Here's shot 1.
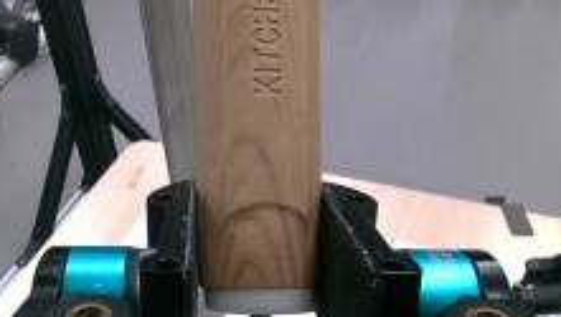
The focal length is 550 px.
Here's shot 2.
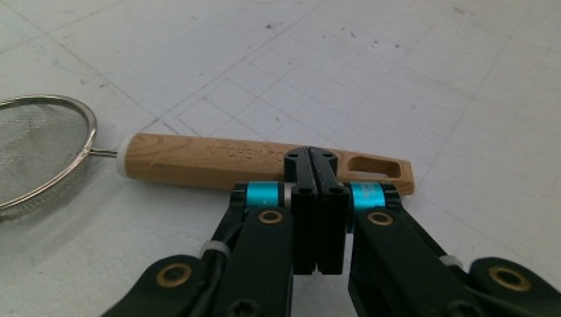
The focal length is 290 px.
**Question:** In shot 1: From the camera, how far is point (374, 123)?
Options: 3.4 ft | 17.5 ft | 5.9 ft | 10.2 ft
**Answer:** 5.9 ft

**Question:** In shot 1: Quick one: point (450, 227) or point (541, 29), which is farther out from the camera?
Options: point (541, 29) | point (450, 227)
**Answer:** point (541, 29)

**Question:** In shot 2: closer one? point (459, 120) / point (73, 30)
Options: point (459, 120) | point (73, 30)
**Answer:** point (459, 120)

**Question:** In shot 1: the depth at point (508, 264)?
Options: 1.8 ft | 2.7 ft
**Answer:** 1.8 ft

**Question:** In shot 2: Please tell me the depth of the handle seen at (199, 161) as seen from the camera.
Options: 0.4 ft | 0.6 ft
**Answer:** 0.4 ft

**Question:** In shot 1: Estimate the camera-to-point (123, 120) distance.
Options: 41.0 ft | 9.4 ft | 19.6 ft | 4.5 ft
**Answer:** 4.5 ft

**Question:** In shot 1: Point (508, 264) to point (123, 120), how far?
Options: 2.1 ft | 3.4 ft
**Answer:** 3.4 ft

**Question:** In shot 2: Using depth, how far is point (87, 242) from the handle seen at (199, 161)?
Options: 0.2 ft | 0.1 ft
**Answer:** 0.2 ft

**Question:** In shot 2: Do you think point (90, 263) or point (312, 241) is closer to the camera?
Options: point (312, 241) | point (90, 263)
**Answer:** point (312, 241)

